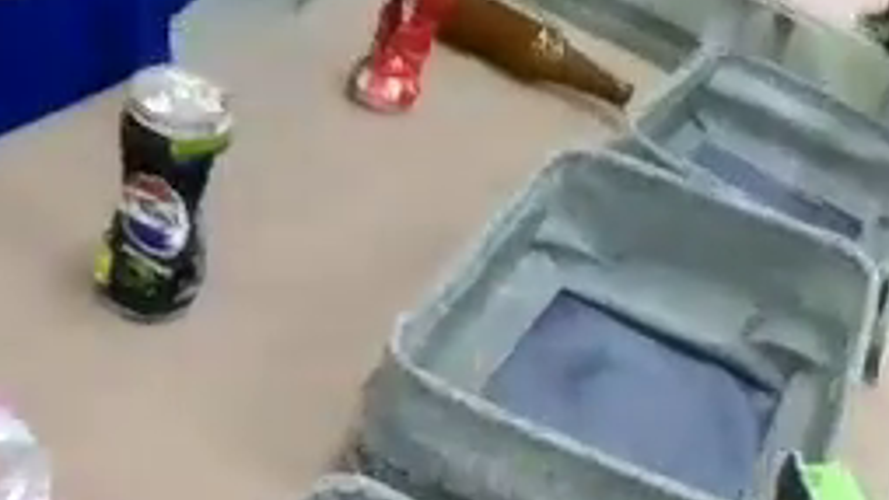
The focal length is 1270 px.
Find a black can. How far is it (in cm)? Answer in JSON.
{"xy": [176, 131], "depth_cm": 62.9}
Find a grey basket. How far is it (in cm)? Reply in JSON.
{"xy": [680, 326], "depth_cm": 79.2}
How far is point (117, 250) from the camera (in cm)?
67.3
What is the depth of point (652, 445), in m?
0.703
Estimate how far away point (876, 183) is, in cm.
103.5
